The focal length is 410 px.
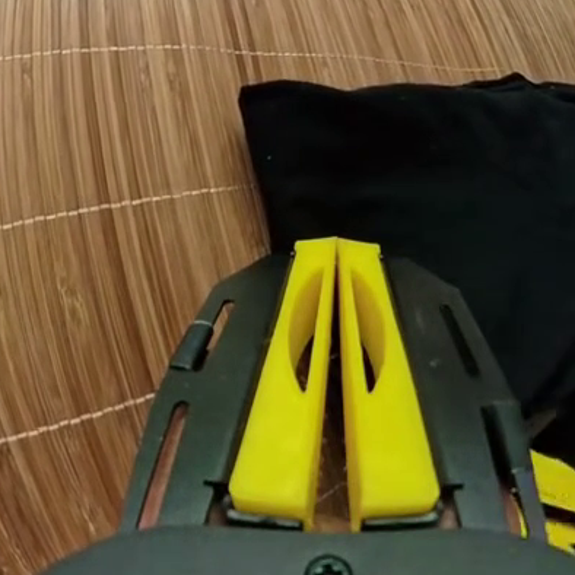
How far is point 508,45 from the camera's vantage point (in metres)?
0.258

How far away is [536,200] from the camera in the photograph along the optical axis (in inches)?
8.89

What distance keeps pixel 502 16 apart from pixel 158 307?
34.0 cm

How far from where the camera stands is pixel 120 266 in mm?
132

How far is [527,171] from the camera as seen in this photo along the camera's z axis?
0.748 feet

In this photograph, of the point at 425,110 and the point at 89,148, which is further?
the point at 425,110

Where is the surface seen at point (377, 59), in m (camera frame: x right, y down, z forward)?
(0.046, -0.121, 0.194)

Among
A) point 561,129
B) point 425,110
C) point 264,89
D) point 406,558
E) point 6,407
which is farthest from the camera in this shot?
point 561,129

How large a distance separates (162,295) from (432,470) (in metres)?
0.102

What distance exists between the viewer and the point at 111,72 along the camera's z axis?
13.4cm

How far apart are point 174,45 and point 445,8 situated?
0.199 m

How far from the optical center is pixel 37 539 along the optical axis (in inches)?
4.27

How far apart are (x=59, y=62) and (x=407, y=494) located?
0.169 m

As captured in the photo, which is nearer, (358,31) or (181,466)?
(181,466)

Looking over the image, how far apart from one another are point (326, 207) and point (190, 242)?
0.192ft

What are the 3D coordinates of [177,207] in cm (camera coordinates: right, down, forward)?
(-3.9, -2.8, 14.2)

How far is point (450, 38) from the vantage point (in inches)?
8.84

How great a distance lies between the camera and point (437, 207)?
0.647ft

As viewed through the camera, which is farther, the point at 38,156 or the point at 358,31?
the point at 358,31

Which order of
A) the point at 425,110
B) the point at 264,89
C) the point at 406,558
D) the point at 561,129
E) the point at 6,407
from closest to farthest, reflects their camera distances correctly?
the point at 406,558, the point at 6,407, the point at 264,89, the point at 425,110, the point at 561,129

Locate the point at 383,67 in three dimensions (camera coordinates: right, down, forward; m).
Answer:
(0.049, -0.116, 0.195)

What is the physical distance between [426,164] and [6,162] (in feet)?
0.609

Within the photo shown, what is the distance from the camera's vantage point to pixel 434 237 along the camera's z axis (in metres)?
0.195
